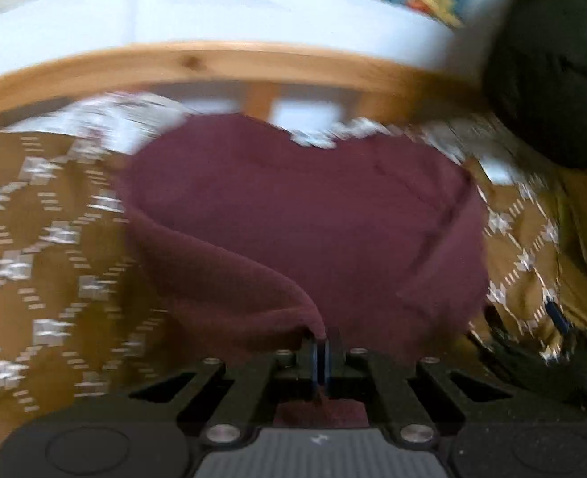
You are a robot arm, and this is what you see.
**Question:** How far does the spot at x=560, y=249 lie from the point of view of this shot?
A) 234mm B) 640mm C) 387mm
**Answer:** C

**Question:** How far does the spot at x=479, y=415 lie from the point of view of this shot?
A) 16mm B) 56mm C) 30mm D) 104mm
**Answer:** B

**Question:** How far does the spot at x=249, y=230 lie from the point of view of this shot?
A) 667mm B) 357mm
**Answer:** B

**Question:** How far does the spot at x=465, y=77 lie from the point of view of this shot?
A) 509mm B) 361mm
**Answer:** A

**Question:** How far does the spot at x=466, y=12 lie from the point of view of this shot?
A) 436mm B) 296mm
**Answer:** A

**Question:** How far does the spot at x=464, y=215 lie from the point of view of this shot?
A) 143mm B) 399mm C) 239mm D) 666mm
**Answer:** B

